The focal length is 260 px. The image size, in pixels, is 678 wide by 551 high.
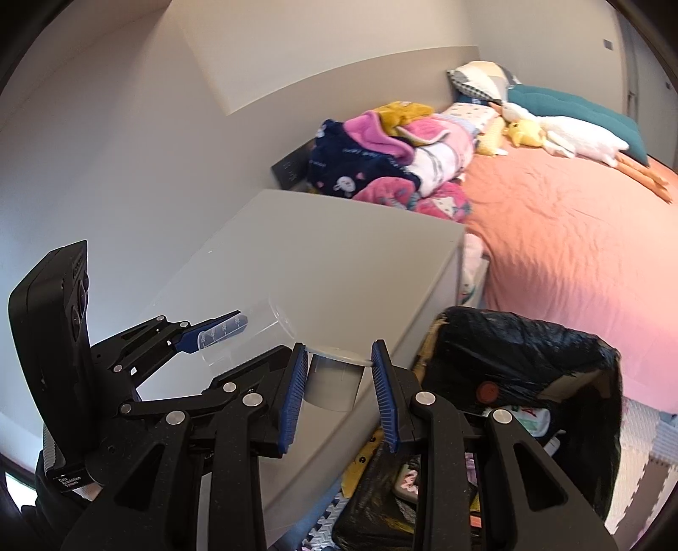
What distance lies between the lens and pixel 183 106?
0.374 meters

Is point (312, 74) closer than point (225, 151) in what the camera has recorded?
No

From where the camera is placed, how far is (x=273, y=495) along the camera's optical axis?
0.611ft

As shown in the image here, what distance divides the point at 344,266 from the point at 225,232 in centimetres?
32.8

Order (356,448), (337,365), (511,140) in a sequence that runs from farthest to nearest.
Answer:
(511,140)
(356,448)
(337,365)

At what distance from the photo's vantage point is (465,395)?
1.395 feet

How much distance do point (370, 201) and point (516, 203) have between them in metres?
0.560

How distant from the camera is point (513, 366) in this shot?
34.9 centimetres

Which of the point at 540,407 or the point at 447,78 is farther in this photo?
the point at 447,78

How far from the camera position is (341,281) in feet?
1.084

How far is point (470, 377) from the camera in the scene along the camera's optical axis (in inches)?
16.89

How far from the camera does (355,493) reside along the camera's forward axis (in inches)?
9.18

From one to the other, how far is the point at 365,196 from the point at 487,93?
136.9 centimetres

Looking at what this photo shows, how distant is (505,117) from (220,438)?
1.647m

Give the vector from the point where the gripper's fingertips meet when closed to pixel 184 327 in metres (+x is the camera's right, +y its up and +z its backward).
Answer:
(-0.112, 0.006, -0.031)

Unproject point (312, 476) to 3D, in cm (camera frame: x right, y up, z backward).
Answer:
(-3.0, -20.5, -22.3)

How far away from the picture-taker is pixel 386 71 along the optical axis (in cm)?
74.6

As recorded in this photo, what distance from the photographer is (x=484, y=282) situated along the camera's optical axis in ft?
2.245

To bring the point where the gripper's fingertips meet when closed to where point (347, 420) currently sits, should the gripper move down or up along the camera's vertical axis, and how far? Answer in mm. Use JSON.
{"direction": "down", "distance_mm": 94}

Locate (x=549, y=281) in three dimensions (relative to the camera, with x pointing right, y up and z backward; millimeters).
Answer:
(575, 10, -542)

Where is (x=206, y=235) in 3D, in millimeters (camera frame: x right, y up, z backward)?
(-307, 114, -536)

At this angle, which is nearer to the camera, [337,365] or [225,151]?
[337,365]

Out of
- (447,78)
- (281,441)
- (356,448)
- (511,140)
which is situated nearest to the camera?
(281,441)

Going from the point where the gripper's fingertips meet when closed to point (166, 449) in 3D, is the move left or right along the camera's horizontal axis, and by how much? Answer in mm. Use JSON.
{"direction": "left", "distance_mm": 47}

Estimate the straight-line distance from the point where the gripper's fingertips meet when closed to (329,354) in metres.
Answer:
0.022

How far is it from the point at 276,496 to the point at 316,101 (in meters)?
0.844

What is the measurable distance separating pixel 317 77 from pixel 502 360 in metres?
0.824
